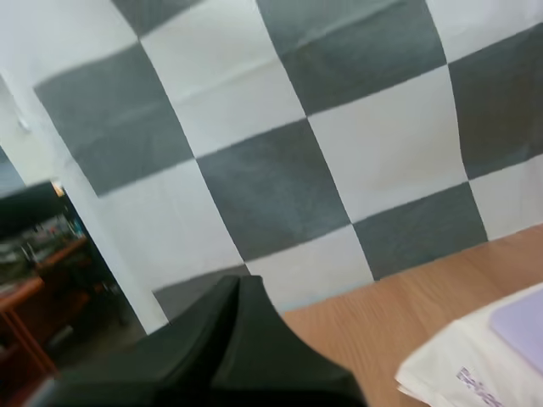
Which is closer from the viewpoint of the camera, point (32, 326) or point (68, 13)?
point (68, 13)

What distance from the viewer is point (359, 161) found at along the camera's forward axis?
1.321 feet

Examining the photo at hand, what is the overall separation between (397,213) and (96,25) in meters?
0.430

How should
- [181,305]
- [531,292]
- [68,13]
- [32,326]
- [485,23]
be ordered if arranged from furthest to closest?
1. [32,326]
2. [181,305]
3. [68,13]
4. [485,23]
5. [531,292]

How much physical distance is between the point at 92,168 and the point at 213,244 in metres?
0.188

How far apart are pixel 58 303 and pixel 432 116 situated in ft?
10.101

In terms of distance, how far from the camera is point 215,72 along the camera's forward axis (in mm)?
384

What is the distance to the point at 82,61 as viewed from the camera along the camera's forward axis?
396 mm

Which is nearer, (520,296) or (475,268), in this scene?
(520,296)

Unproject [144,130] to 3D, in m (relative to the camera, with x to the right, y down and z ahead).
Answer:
(-0.167, -0.092, 0.414)

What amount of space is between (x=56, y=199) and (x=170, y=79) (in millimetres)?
3129

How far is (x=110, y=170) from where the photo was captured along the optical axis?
0.432 m

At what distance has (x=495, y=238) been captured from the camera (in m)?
0.413

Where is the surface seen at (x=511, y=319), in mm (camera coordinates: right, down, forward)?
(153, 76, 214)

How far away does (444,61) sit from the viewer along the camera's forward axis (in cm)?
34.6

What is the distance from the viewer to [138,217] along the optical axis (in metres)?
0.449

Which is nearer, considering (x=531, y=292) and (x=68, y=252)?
(x=531, y=292)

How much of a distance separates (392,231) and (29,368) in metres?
2.401

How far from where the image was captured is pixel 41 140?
428 millimetres

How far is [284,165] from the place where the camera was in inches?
16.30

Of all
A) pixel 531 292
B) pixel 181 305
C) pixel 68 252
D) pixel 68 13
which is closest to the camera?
pixel 531 292

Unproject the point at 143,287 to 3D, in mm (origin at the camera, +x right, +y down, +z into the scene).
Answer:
(-197, 125, 484)

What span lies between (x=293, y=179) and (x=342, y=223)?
0.086 m
